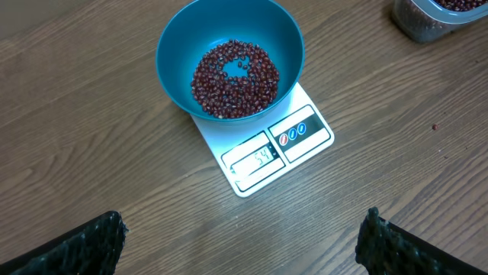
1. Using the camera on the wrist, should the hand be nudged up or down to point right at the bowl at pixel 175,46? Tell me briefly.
Up, in its own frame.
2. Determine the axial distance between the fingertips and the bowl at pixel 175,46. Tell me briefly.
253 mm more.
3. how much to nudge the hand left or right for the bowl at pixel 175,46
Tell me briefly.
It's 85 mm left.
